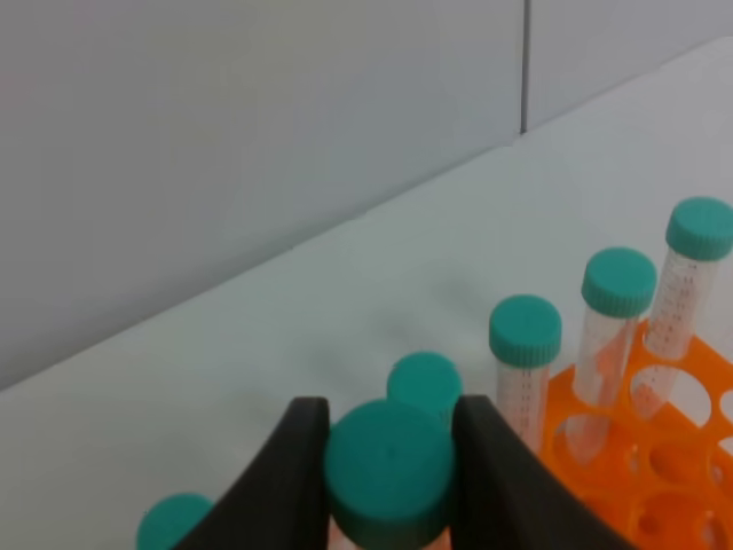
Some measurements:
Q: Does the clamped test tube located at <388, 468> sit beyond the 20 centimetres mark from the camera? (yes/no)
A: No
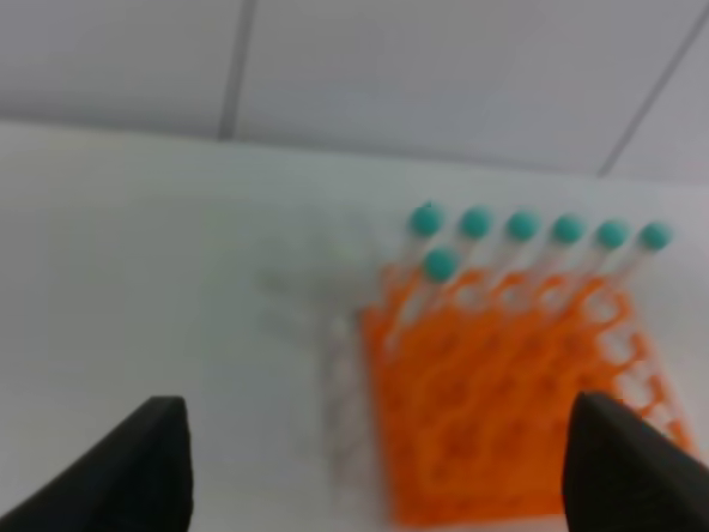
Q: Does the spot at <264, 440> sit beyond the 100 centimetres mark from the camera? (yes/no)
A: No
